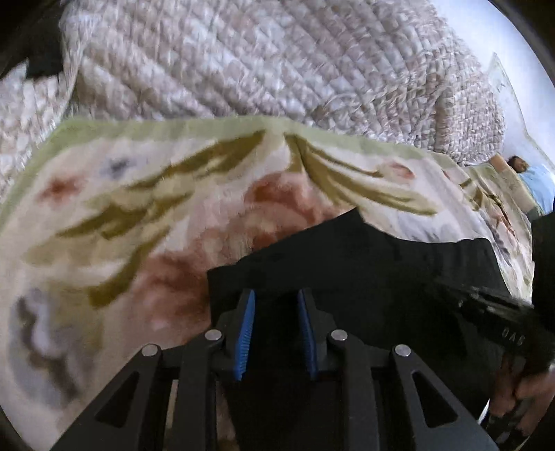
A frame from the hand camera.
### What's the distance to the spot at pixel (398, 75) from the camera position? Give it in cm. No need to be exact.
Approximately 27cm.

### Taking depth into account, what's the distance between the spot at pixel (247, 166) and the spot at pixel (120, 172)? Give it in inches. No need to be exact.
Around 5in.

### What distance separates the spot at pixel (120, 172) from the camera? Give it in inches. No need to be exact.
It's roughly 7in from the lens.

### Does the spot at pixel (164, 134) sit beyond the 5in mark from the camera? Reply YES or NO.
YES

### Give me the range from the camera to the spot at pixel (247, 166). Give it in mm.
I'd estimate 213mm.

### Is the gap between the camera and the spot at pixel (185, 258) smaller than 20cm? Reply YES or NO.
YES

